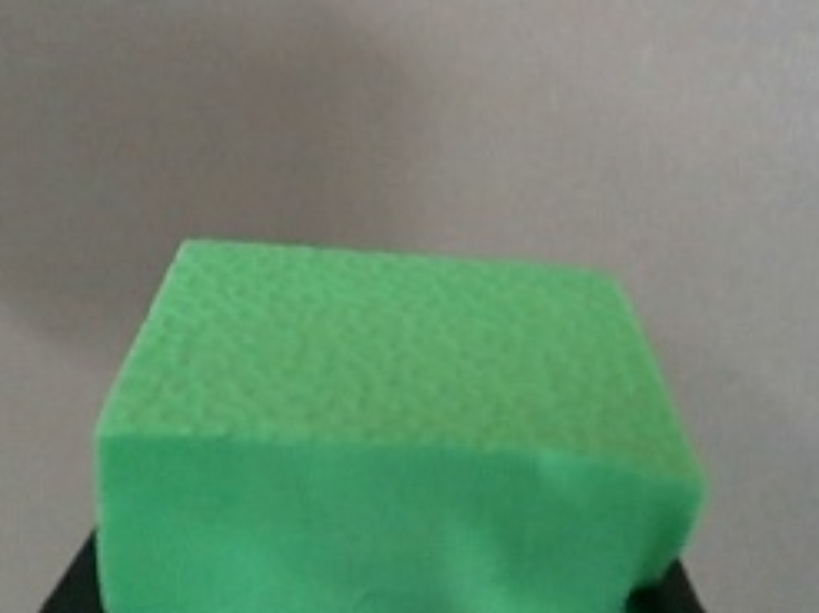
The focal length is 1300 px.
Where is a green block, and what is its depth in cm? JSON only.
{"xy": [401, 478], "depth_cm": 12.3}
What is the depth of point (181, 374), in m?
0.133
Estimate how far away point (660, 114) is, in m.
0.243
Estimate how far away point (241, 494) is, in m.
0.123
